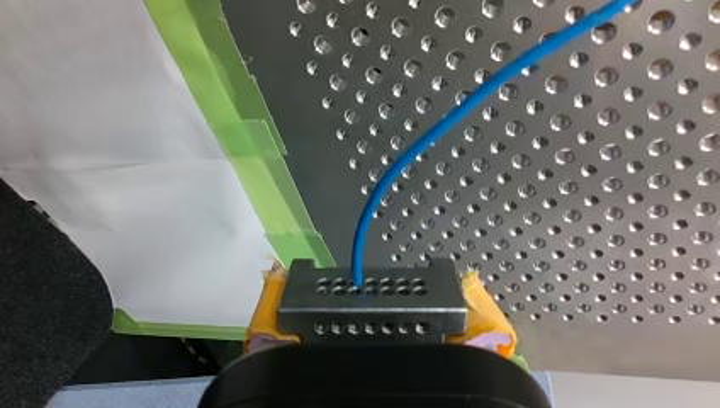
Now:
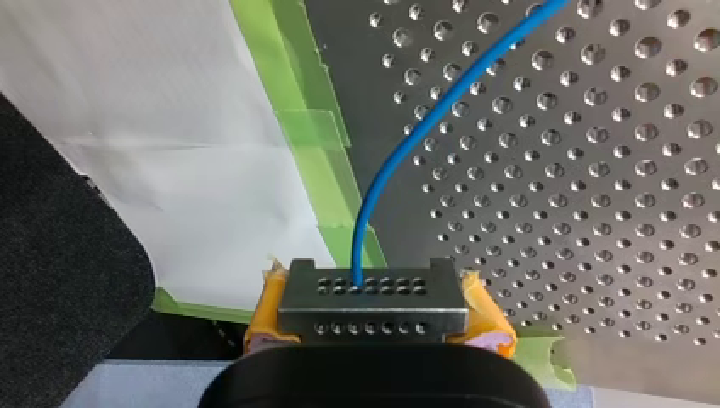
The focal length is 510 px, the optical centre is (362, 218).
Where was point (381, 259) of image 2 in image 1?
[331, 262]
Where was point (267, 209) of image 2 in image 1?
[214, 222]
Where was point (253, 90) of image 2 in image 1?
[187, 104]
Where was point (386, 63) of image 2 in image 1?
[310, 70]
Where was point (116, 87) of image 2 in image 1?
[51, 109]
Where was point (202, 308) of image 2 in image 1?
[163, 326]
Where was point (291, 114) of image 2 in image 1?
[226, 126]
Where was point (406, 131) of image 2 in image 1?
[339, 135]
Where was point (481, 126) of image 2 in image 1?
[408, 126]
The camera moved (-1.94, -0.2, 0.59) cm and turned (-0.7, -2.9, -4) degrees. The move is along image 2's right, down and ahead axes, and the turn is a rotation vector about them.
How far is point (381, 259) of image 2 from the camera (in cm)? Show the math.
Match in image 1: (331, 262)
Lens distortion: small
With the camera's turn undone = (331, 262) rotated by (0.7, 2.9, 4) degrees = (354, 254)
Shift in x = 354 - 381 = -27 px
Pixels from centre = 354 - 362 = -8 px
Depth = (focal length * move right - pixels from centre * move ahead) / shift = (510 * (-1.94) - (-8) * 0.59) / (-27) = (-989.4 - (-4.72)) / (-27) = -984.68 / (-27) = 36.5 cm
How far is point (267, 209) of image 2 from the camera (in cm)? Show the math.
Match in image 1: (214, 222)
Lens distortion: small
With the camera's turn undone = (214, 222) rotated by (0.7, 2.9, 4) degrees = (242, 206)
Shift in x = 242 - 267 = -25 px
Pixels from centre = 242 - 362 = -120 px
Depth = (focal length * move right - pixels from centre * move ahead) / shift = (510 * (-1.94) - (-120) * 0.59) / (-25) = (-989.4 - (-70.8)) / (-25) = -918.6 / (-25) = 36.7 cm
